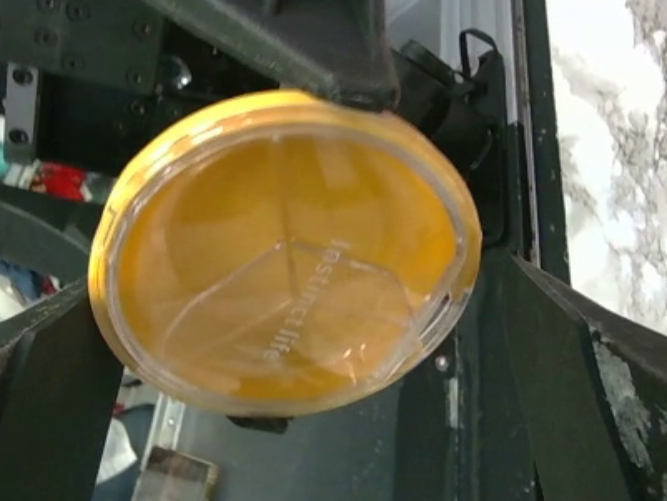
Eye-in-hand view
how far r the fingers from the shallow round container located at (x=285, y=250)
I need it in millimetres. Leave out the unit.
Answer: 18
